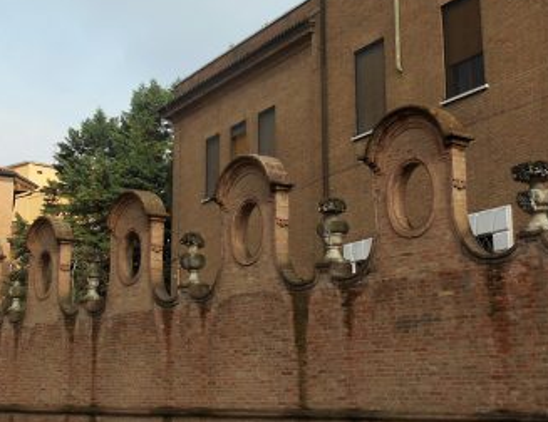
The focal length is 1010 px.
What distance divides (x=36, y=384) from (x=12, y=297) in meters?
2.31

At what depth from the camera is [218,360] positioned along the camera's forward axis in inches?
628

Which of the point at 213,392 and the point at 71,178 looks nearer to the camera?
the point at 213,392

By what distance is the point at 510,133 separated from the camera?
1627 cm

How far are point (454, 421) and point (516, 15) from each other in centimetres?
742

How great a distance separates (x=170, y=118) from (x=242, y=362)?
15.7 m

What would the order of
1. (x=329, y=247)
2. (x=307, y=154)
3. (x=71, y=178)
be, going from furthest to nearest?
1. (x=71, y=178)
2. (x=307, y=154)
3. (x=329, y=247)

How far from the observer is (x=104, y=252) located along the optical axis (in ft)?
135

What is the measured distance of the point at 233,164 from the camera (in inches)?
642

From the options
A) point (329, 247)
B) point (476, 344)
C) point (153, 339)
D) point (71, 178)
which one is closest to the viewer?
point (476, 344)

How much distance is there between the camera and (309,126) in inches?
902

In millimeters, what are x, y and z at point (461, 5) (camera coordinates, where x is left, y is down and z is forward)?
(-3311, -3623, 17675)

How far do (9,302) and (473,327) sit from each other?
540 inches

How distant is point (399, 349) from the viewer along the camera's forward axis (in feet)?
41.7

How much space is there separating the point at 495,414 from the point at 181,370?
6.69 m

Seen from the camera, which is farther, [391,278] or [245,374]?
[245,374]

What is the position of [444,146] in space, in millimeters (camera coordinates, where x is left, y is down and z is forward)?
(-2086, -794, 12358)

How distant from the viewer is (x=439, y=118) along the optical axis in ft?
41.1

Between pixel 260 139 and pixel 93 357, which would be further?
pixel 260 139

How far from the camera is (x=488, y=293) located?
11.6 meters

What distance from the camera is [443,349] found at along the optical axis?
12.1m

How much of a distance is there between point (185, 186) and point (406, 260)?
16530 mm

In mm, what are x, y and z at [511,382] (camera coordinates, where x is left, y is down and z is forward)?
(-2588, 1859, 11236)
